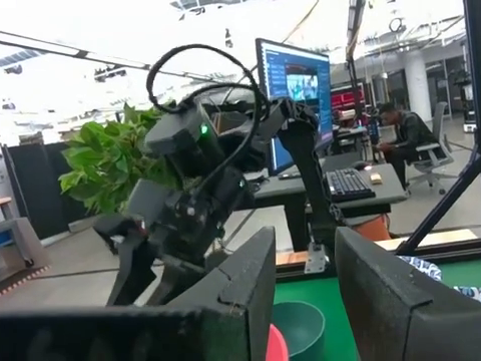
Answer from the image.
fingertips to the pink bowl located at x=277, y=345 (m) = 0.154
